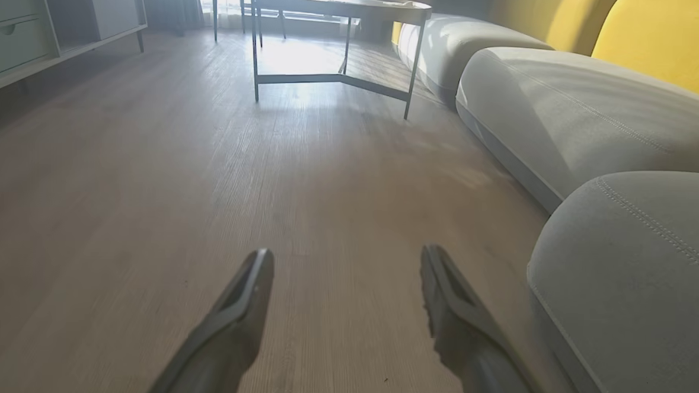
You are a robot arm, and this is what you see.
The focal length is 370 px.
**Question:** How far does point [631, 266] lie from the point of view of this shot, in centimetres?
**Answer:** 44 centimetres

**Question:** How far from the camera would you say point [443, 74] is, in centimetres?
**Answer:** 159 centimetres

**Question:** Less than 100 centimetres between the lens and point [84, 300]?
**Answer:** yep

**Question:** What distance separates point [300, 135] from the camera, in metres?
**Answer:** 1.29 metres

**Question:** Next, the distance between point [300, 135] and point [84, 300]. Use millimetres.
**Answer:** 824 millimetres

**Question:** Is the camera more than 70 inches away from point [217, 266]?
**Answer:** nope

